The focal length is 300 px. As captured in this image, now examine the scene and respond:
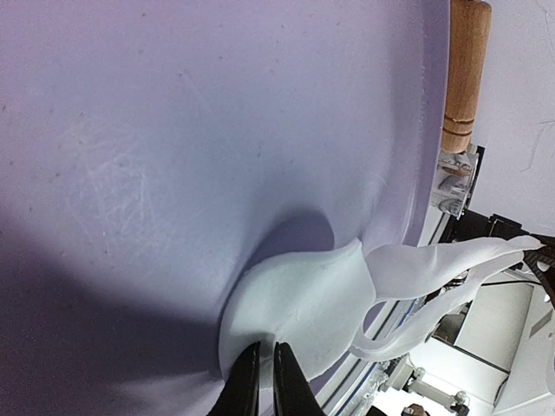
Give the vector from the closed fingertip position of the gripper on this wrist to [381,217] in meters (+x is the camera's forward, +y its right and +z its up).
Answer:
(0.056, 0.059, 0.044)

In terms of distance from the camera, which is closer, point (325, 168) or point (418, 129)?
point (325, 168)

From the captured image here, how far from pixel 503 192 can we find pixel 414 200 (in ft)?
1.79

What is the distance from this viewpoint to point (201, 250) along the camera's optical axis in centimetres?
6.2

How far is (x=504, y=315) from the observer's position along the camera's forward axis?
326.0 centimetres

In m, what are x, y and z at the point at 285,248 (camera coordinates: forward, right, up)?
(0.087, 0.005, -0.014)

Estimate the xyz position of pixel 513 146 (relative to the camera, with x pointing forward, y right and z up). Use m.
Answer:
(0.448, 0.492, 0.114)

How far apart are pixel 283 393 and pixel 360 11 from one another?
0.11 meters

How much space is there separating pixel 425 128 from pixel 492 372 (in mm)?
4945

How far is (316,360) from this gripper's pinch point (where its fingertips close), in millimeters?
27

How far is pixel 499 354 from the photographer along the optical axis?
10.003 ft

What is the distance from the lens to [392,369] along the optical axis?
748 mm

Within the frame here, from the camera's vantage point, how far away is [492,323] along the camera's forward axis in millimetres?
3306

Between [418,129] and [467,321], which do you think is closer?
[418,129]

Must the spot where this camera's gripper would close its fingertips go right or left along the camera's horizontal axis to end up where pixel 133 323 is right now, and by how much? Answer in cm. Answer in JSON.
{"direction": "left", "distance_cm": 2.9}

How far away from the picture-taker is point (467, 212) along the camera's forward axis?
1.459 feet

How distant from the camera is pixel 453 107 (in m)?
0.17

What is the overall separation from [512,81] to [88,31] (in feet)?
1.99

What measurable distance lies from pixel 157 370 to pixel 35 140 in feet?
0.20

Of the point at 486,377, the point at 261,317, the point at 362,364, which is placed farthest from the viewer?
the point at 486,377

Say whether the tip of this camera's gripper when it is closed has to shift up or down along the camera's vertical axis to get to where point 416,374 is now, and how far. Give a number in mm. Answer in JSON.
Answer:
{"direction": "down", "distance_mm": 603}

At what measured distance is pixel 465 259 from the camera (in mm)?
127

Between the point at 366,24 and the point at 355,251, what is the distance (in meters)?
0.08

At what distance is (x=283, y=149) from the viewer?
7.1 centimetres

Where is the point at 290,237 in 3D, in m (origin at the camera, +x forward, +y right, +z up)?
(0.087, 0.006, -0.010)

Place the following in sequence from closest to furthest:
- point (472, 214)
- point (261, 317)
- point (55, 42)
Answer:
point (55, 42)
point (261, 317)
point (472, 214)
